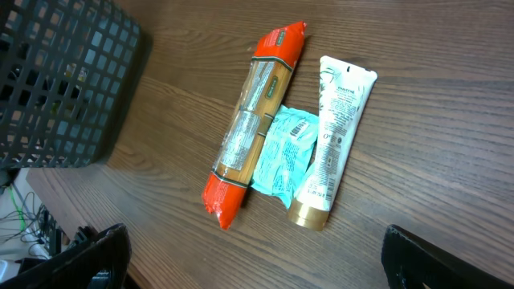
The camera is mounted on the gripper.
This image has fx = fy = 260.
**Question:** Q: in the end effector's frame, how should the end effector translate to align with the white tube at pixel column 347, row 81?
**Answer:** right 11.0 centimetres, up 0.9 centimetres

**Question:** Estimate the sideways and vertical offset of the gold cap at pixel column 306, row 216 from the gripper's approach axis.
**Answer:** right 5.9 centimetres, down 13.1 centimetres

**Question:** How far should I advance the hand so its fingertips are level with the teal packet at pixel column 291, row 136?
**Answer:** 24.9 centimetres

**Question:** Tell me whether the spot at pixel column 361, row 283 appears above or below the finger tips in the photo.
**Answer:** below

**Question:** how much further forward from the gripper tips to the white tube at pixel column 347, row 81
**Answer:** 24.6 centimetres

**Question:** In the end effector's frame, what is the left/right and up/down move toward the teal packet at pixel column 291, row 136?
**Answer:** right 4.8 centimetres, down 6.4 centimetres

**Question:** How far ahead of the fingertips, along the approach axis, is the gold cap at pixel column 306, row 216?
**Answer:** 16.8 centimetres

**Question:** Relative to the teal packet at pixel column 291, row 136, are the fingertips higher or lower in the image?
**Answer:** lower

